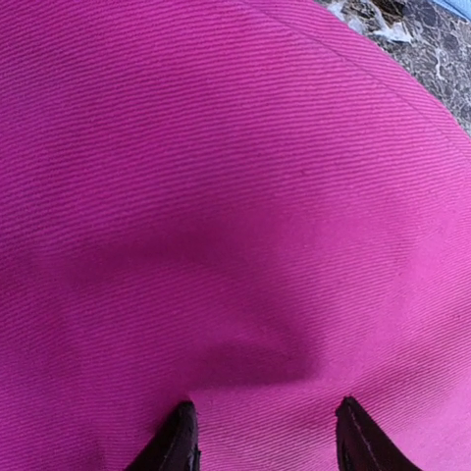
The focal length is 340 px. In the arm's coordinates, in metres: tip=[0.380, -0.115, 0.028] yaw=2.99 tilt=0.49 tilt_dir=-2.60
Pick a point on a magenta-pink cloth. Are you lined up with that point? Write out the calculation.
Magenta-pink cloth: at (220, 210)
Spot straight below the gripper: (260, 404)
Gap right in the image ~ -0.011 m
Gap up in the image ~ 0.062 m
Image right, in the arm's axes = (cos(yaw), sin(yaw)) = (cos(2.99), sin(2.99)) = (-0.989, 0.151)
Image up, in the arm's axes = (-sin(yaw), cos(yaw)) = (-0.151, -0.989)
Move = gap right * image right + gap up * image up = -0.011 * (-0.989, 0.151) + 0.062 * (-0.151, -0.989) = (0.002, -0.063) m
Target = tip + move = (0.380, -0.115) + (0.002, -0.063) = (0.382, -0.178) m
Length of the move = sqrt(0.002**2 + (-0.063)**2) = 0.063 m
Lined up (within 0.02 m)? 0.063 >= 0.02, so no
